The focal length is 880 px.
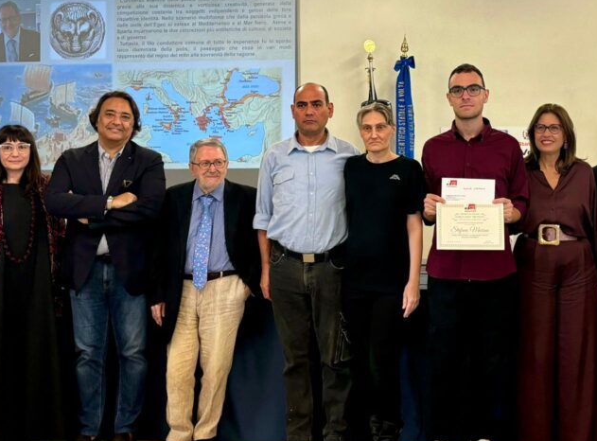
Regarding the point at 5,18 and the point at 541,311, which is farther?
the point at 5,18

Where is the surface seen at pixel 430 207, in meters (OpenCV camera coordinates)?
(0.52, -0.05, 3.44)

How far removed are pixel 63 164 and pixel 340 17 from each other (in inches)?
166

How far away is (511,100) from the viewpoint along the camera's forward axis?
7240 millimetres

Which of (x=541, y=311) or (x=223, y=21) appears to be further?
(x=223, y=21)

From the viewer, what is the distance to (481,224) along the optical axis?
11.0 feet

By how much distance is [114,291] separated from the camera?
377 centimetres

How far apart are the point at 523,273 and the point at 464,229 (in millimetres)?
367

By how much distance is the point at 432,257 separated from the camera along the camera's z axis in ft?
11.4

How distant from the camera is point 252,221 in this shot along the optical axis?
12.5 ft

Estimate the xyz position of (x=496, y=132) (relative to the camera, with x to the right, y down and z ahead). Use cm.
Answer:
(79, -35, 347)

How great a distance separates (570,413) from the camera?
3.50 meters

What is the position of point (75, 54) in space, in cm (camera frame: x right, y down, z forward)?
(-201, -150, 803)

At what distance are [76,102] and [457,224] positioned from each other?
5.46 metres

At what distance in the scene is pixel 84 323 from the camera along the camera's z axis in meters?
3.79

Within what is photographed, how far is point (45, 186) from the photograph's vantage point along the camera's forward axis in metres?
3.88

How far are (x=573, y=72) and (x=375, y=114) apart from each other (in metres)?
4.22

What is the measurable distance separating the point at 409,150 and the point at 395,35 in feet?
3.36

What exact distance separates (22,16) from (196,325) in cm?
533

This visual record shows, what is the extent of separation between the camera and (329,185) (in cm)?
358
